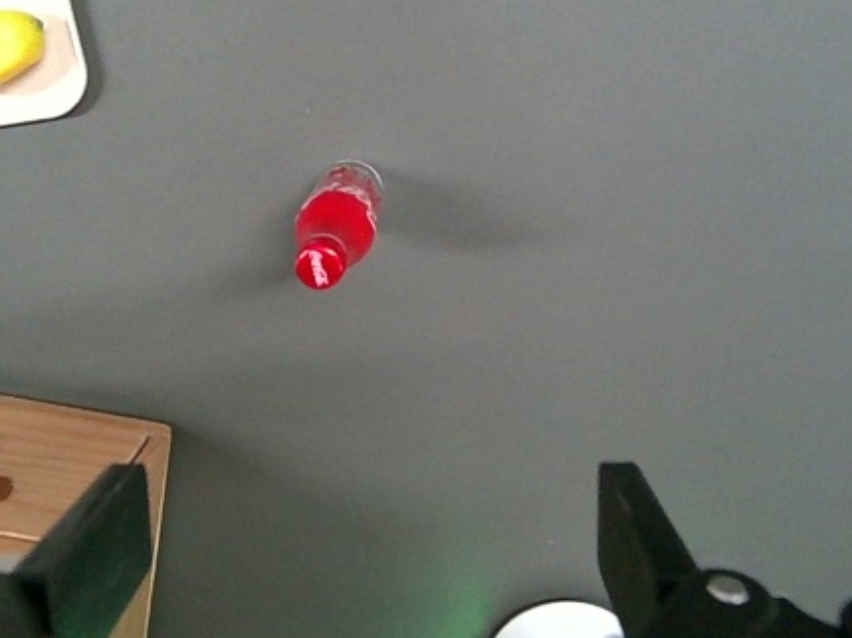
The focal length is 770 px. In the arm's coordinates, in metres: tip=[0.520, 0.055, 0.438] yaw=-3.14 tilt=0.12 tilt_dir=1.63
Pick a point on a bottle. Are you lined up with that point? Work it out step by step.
Bottle: pixel (335, 224)
Spot straight below the gripper: (398, 143)
Gap right in the image ≈ -0.035 m
Gap up in the image ≈ -0.025 m
Image right, in the arm's axes = (cos(yaw), sin(yaw)) = (cos(-3.14), sin(-3.14)) = (-1.000, -0.002)
Image up, in the arm's axes = (-sin(yaw), cos(yaw)) = (0.002, -1.000)
Move = gap right × image right + gap up × image up = -0.035 × (-1.000, -0.002) + (-0.025) × (0.002, -1.000) = (0.035, 0.025) m
Target = tip + move = (0.520, 0.055) + (0.035, 0.025) = (0.555, 0.080) m
Distance to move = √(0.035² + 0.025²) = 0.043 m
Lined up (within 0.02 m)? 0.043 ≥ 0.02, so no
